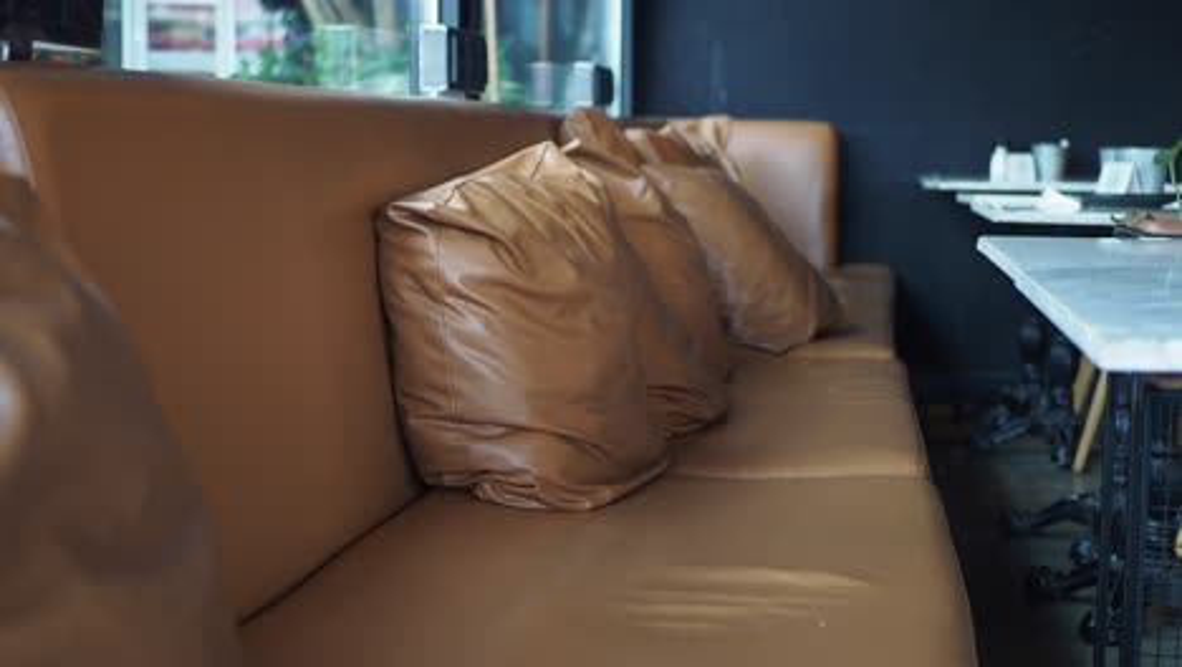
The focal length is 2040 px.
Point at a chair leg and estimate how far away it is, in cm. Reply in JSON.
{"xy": [1092, 423], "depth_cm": 435.6}
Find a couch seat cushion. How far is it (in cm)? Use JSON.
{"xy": [809, 423], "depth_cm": 313.3}
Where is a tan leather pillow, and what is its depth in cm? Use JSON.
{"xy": [519, 337], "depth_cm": 264.6}
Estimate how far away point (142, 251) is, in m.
2.226
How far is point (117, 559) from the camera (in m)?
1.921
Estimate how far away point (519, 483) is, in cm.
266.0
